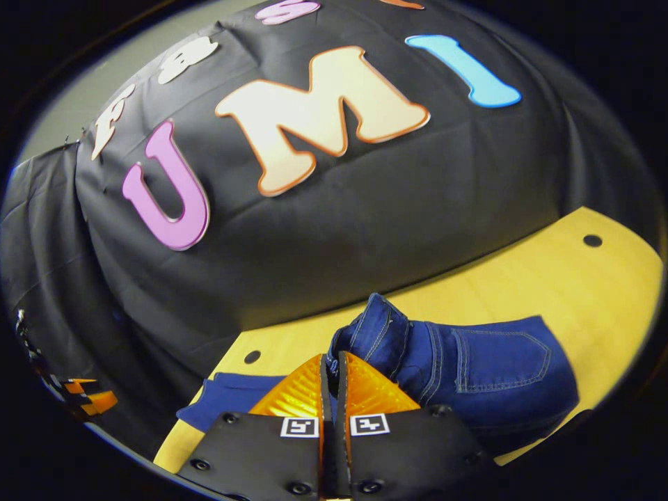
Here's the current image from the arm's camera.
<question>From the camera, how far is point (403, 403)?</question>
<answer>Approx. 7.2 cm</answer>
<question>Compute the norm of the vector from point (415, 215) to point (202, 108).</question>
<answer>Approx. 53.2 cm</answer>
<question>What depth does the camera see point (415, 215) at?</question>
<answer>Approx. 37.8 cm</answer>
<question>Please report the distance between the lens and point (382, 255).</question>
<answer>Approx. 42.1 cm</answer>
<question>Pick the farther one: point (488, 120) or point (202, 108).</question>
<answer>Point (202, 108)</answer>
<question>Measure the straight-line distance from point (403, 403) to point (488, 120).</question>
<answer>Approx. 50.6 cm</answer>
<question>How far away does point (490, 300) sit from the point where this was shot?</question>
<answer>Approx. 30.7 cm</answer>
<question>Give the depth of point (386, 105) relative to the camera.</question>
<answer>Approx. 30.9 cm</answer>
